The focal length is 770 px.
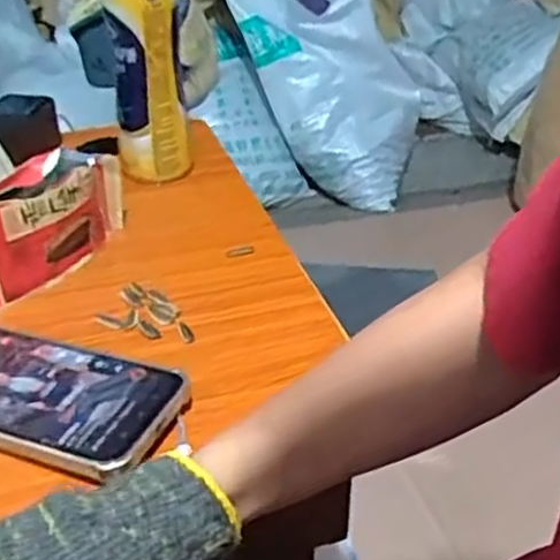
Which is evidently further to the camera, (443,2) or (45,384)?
(443,2)

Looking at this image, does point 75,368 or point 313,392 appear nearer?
point 313,392

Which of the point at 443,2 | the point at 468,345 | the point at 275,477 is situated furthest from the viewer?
the point at 443,2

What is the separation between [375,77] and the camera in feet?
6.137

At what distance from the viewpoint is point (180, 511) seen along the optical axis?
28.5 centimetres

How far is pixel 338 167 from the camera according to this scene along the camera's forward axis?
1.872 m

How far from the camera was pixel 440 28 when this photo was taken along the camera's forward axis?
2.285m

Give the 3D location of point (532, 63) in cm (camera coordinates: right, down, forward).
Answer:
(64.5, -55.1, 195.7)

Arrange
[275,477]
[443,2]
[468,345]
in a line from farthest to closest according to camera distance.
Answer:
[443,2] → [468,345] → [275,477]

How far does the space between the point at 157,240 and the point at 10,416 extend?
0.218 meters

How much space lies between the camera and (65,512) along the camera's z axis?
274 millimetres

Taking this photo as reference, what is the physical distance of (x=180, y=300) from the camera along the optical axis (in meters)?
0.535

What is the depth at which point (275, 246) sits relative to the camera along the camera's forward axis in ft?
1.939

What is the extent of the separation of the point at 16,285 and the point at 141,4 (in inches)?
10.43

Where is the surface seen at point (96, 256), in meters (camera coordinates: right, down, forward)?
(-0.138, -0.018, 0.573)

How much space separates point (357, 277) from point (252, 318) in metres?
0.885

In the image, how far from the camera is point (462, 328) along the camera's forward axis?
34.9cm

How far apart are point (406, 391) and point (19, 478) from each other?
0.677 ft

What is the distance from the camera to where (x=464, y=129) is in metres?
2.275

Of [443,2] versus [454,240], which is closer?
[454,240]

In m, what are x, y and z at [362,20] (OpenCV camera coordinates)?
(0.191, -0.604, 1.779)

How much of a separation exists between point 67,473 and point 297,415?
142 millimetres

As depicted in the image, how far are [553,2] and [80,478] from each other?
2.013m
